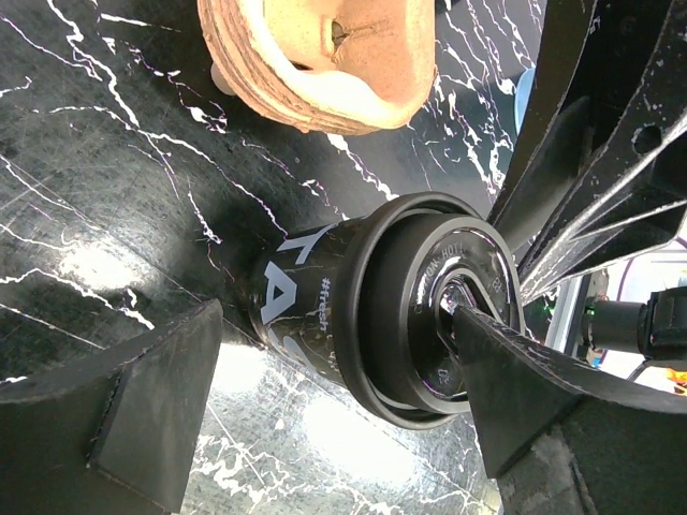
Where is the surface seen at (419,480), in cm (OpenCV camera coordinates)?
(5.5, 16.4, 31.1)

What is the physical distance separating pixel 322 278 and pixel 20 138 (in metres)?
0.119

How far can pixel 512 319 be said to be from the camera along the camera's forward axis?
0.160 m

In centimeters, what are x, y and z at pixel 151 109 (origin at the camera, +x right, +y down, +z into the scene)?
(-8.3, -6.5, 17.9)

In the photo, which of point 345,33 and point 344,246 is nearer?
point 344,246

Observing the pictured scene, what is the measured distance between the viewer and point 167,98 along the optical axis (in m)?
0.184

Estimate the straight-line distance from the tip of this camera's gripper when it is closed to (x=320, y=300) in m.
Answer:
0.010

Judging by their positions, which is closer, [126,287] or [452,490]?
[126,287]

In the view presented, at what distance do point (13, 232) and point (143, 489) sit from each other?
111mm

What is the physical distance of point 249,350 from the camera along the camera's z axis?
0.699 feet

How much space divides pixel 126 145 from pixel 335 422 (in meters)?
0.187

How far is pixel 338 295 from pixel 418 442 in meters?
0.218

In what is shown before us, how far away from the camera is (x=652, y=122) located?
0.448 ft

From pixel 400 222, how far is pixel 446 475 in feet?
0.886

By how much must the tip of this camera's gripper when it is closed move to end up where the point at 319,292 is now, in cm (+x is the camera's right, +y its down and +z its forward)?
(-0.8, -0.8, 0.6)

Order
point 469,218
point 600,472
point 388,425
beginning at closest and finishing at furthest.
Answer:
point 600,472
point 469,218
point 388,425

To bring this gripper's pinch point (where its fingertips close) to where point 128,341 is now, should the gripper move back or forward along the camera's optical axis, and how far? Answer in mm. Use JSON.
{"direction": "back", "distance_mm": 48}

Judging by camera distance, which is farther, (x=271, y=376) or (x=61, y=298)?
(x=271, y=376)

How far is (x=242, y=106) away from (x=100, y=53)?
2.50 inches

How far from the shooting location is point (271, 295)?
186 mm

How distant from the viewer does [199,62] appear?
193mm

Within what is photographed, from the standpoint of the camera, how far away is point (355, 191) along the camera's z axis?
0.263 meters

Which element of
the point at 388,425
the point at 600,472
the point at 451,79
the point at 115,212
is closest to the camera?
the point at 600,472

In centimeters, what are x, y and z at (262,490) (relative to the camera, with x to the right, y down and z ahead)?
(-4.3, 12.1, 21.9)

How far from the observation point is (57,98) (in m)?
0.156

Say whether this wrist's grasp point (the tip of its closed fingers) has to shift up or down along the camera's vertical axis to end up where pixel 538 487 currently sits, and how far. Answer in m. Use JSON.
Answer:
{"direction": "down", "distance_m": 0.028}

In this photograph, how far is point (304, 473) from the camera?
23.7 centimetres
